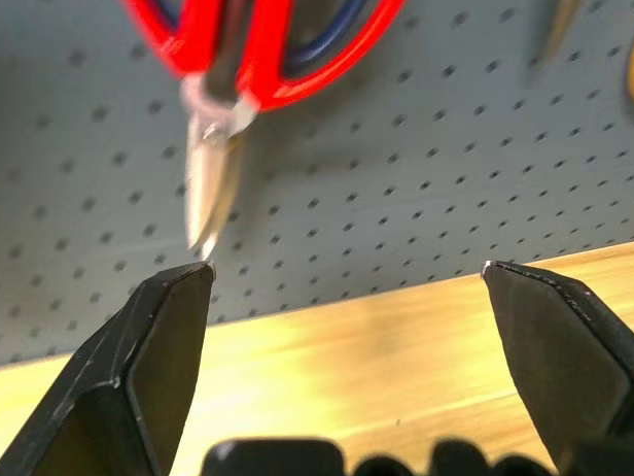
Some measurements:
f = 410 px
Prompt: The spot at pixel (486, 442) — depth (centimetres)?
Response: 25.1 centimetres, roughly.

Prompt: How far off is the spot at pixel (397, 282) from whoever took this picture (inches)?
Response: 12.7 inches or so.

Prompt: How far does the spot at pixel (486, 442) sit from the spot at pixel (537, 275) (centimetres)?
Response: 21.3 centimetres or so.

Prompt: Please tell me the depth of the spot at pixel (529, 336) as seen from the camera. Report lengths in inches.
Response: Maybe 3.3 inches.

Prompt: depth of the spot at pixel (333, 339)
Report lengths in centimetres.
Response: About 30.1 centimetres from the camera.

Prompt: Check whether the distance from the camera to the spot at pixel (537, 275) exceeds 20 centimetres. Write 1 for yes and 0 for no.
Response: 0

